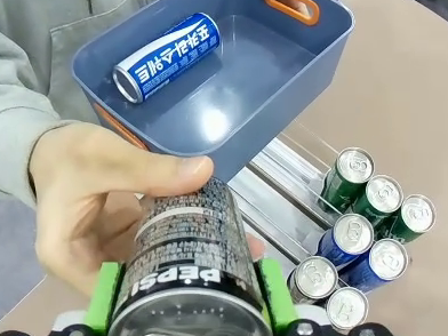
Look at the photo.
The estimated width of the blue can at (192, 40) is 0.050 metres.
The distance from the blue can at (192, 40) to the blue bin at (232, 103) is 0.087 metres.
